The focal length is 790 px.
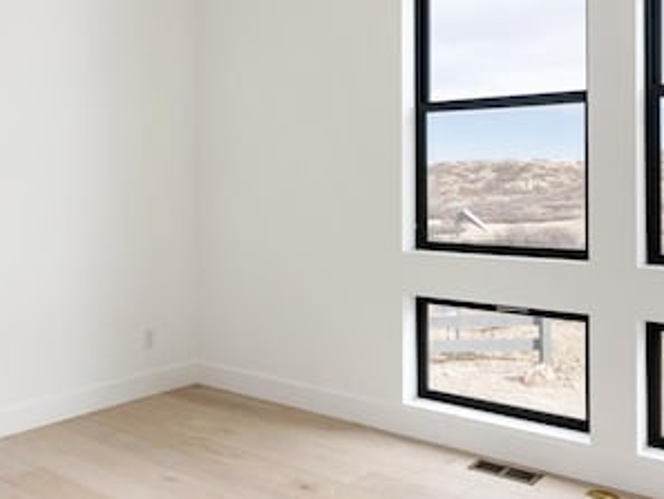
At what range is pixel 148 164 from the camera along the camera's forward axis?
4521mm

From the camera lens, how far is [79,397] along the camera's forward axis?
417 cm

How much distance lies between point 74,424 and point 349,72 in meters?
2.30

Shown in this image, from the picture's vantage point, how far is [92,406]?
4.24 m

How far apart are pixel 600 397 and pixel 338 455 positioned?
1.14 metres

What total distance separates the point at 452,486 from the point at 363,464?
412 millimetres

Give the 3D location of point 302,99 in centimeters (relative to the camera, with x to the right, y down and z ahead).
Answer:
(-16, -82, 430)

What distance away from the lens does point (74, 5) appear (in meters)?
3.99

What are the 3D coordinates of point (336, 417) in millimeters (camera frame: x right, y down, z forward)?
(6, 865, 4291)

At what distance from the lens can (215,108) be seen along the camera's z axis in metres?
4.70

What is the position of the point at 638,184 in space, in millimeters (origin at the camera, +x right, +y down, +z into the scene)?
(1216, -273, 3386)

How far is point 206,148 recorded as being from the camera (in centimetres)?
478

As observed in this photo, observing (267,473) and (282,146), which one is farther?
(282,146)

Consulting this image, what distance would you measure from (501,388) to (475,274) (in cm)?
56

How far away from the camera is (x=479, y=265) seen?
152 inches

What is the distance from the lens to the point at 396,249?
13.3ft

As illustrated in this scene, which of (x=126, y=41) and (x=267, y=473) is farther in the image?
(x=126, y=41)

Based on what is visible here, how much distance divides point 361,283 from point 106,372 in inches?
58.6

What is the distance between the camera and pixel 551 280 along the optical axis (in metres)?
3.66

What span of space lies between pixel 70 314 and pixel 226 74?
166 cm

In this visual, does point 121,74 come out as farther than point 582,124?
Yes
